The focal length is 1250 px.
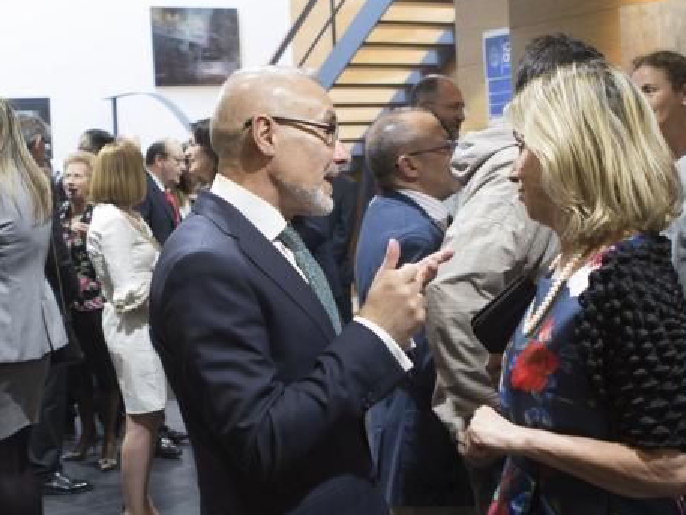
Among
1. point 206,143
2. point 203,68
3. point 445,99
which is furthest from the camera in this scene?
point 203,68

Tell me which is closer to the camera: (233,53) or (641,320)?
(641,320)

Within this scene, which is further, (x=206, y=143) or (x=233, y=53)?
(x=233, y=53)

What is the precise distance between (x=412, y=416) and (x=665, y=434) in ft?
3.78

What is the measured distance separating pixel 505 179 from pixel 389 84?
11203mm

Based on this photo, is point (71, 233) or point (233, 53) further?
point (233, 53)

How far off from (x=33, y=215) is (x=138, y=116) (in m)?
12.7

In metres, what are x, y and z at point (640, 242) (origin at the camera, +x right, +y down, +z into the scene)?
(0.48, -0.02, 2.10)

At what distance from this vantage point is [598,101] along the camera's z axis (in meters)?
2.19

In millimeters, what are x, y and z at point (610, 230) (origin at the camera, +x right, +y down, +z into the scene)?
(437, -44, 2130)

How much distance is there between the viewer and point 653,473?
6.62ft

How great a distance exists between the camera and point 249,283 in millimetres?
1952

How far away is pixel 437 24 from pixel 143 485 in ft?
32.7

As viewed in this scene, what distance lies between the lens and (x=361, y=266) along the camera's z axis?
3.27m

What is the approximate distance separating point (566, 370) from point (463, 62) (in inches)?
298

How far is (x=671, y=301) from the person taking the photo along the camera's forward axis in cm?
205

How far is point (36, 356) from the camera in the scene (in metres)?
4.19

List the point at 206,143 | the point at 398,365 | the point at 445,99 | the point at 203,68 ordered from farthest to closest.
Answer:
the point at 203,68
the point at 206,143
the point at 445,99
the point at 398,365

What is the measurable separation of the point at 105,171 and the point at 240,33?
1314 centimetres

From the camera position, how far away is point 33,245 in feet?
14.1

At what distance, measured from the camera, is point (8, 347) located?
412 centimetres

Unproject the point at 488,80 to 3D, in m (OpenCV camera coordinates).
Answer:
(0.98, -1.20, 8.69)

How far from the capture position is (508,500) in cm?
220
